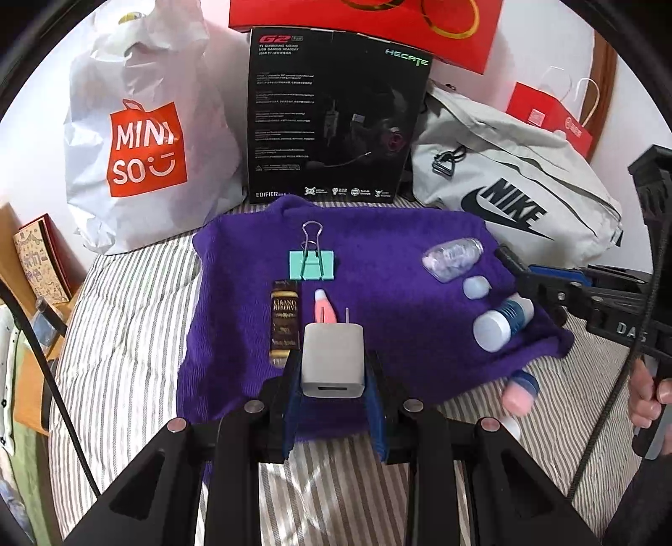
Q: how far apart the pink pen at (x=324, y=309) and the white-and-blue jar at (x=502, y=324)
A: ~15.8 centimetres
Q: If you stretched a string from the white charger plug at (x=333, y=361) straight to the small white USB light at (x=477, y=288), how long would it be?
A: I'd say 20.6 centimetres.
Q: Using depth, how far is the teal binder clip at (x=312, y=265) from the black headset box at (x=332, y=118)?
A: Roughly 17.6 centimetres.
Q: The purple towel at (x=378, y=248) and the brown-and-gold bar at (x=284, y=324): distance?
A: 14.2 centimetres or so.
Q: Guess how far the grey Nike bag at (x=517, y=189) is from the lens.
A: It's 25.8 centimetres away.
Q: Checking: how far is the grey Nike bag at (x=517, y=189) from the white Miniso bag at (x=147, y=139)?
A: About 41.6 centimetres apart.
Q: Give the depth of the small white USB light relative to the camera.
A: Estimated at 23.8 centimetres.
